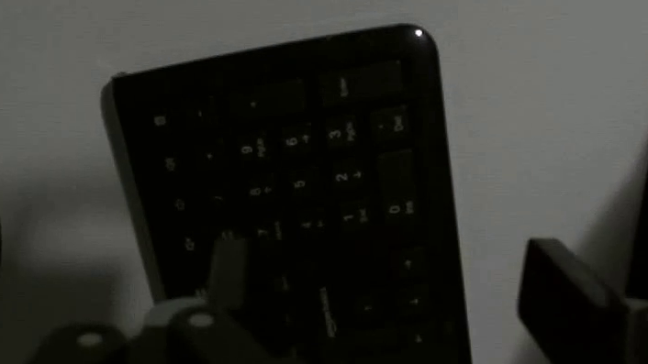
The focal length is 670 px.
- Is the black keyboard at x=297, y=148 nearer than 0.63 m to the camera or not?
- yes
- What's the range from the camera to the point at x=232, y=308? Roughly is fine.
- 0.13 m
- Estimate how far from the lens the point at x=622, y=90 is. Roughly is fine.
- 0.30 m
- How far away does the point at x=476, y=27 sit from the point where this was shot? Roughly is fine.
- 0.29 m
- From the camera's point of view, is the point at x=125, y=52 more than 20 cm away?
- yes
